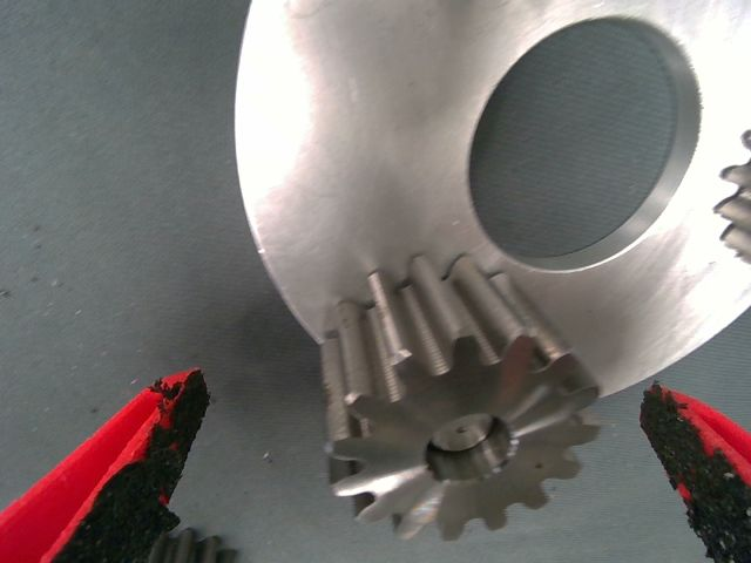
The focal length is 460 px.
1. Estimate the smaller gear at (x=458, y=393)'s real width, not how big it looks in the image.
About 0.048 meters
2. distance from camera to the smaller gear at (x=458, y=393)?
About 0.078 meters
